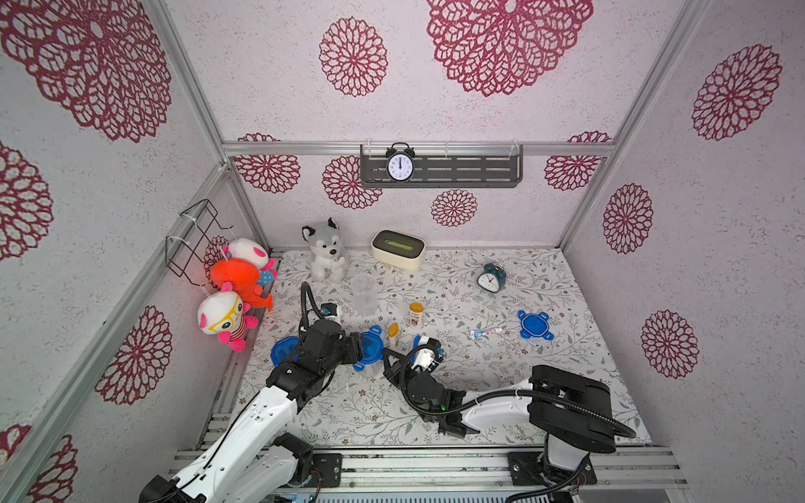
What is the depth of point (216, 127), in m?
0.894
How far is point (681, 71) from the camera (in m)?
0.770
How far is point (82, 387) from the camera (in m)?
0.520
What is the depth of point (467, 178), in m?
0.955
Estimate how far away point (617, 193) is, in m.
0.979
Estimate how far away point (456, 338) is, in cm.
98.9
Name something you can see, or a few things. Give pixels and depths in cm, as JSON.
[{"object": "white pink plush", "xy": [241, 248], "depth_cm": 96.3}, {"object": "green teal alarm clock", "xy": [492, 279], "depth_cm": 107.7}, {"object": "orange red plush toy", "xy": [237, 275], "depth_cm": 91.1}, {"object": "cream tissue box", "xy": [405, 251], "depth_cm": 115.1}, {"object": "white plush with glasses", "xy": [222, 314], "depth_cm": 81.7}, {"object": "grey husky plush toy", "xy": [330, 260], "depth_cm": 104.9}]
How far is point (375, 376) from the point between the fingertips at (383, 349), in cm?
14.8
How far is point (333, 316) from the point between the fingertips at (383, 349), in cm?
17.1
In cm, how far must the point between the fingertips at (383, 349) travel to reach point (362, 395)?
17.6
